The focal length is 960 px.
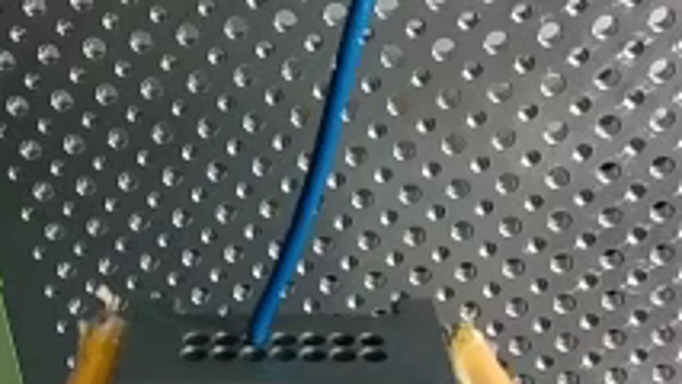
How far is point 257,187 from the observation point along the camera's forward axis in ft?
1.36

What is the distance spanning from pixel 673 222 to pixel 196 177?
20.0cm

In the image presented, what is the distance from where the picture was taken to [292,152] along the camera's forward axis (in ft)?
1.33

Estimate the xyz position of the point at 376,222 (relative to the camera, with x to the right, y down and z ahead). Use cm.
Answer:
(1.5, 1.3, 41.8)

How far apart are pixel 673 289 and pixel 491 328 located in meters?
0.08

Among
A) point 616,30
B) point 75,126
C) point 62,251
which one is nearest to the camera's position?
point 616,30

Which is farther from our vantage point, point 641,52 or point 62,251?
point 62,251

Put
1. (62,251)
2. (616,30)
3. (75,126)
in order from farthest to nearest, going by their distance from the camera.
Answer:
(62,251) → (75,126) → (616,30)

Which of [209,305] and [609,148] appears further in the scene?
[209,305]

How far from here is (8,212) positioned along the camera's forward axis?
1.395 ft

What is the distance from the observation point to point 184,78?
15.53 inches

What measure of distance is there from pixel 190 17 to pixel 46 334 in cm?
17.4

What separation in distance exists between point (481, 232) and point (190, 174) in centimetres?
12.7

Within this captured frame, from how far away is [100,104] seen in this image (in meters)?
0.40

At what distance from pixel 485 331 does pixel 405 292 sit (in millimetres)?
40

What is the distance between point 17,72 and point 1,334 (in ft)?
0.44

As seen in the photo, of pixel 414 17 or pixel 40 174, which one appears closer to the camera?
pixel 414 17

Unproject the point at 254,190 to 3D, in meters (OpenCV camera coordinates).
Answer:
(-0.037, -0.001, 0.414)

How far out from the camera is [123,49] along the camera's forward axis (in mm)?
390

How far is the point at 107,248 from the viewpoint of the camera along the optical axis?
0.43 metres

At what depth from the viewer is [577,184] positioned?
15.97 inches

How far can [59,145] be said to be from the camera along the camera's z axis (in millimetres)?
410

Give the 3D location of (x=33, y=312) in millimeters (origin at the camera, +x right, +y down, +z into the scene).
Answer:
(-146, 57, 447)
